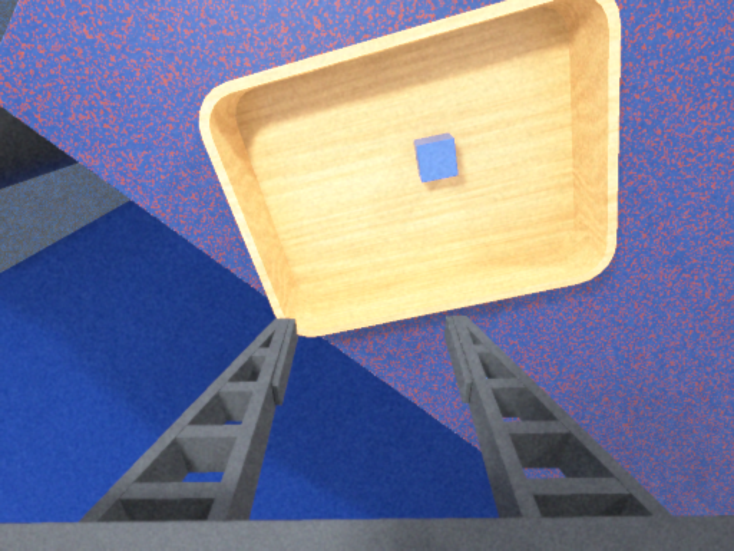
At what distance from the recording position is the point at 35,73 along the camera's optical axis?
30.2cm

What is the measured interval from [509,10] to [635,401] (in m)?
0.40

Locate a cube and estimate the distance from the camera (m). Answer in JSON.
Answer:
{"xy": [436, 157], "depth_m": 0.294}

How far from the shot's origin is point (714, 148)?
317 mm

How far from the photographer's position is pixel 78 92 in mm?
307

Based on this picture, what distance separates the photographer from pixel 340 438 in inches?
33.24

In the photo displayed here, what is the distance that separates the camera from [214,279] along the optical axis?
91.4 cm

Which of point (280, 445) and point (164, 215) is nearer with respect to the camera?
point (164, 215)

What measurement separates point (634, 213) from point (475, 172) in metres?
0.14

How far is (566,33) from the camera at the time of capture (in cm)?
28.2

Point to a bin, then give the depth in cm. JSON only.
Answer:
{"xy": [366, 197], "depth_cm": 33.6}

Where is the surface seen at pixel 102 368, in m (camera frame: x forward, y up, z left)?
(0.596, -0.132, 0.378)

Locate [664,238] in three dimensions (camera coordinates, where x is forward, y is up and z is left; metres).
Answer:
(0.351, 0.031, -0.251)

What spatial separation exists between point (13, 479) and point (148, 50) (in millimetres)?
460

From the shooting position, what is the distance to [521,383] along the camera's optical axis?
80mm

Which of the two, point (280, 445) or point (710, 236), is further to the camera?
point (280, 445)

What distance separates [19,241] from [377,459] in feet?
4.55

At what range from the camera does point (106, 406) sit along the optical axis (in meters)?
0.56

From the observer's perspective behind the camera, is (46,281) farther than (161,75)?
Yes
